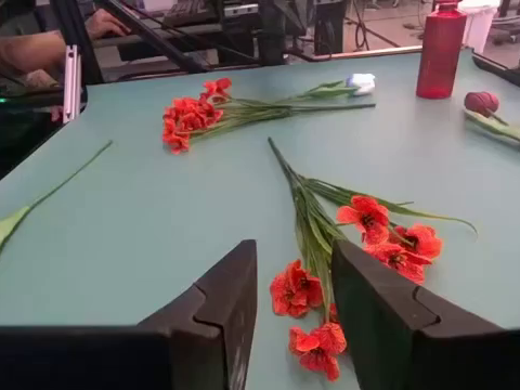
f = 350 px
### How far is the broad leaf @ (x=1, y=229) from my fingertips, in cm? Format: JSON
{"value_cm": 36.4}

